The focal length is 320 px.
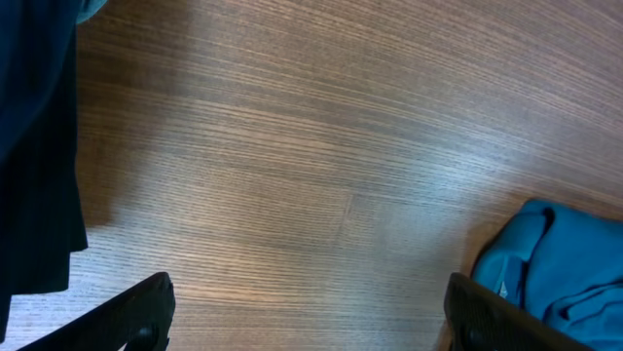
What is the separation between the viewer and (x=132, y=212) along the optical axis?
19.7 cm

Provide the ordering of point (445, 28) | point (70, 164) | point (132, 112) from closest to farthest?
point (70, 164), point (132, 112), point (445, 28)

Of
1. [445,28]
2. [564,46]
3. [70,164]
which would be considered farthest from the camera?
[564,46]

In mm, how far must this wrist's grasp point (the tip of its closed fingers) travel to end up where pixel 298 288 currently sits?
156

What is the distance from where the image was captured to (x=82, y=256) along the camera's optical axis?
7.71 inches

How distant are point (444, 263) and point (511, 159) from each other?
0.345 feet

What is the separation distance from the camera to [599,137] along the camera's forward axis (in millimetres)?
284

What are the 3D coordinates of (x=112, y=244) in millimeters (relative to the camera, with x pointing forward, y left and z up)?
(199, 127, -43)

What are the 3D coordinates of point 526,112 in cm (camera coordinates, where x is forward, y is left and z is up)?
(25.6, -17.5, 5.2)

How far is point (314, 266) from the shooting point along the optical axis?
241 millimetres

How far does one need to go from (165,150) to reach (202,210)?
0.146 ft

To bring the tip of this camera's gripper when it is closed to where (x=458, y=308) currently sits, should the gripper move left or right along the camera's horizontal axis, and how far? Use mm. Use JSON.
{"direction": "right", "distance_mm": 42}

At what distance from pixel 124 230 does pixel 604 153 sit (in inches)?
15.95

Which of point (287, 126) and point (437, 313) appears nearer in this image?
point (287, 126)

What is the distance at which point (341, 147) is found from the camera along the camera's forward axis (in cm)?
22.2

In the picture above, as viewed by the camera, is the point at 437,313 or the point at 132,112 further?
the point at 437,313

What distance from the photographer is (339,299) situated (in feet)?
0.836

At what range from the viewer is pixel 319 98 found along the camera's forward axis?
210 millimetres

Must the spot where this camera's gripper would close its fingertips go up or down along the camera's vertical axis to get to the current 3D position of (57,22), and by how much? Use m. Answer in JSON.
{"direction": "up", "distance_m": 0.091}

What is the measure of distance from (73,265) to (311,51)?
20.1 centimetres

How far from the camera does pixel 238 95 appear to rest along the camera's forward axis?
196mm

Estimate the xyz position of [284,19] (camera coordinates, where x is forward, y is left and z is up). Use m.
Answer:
(0.191, 0.017, 0.096)

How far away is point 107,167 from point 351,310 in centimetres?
20.7

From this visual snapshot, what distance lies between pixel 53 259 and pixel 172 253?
0.065m

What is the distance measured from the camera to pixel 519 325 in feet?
0.208

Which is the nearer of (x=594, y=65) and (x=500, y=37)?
(x=500, y=37)

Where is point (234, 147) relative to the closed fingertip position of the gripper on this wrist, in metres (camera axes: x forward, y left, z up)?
(0.108, 0.049, 0.052)
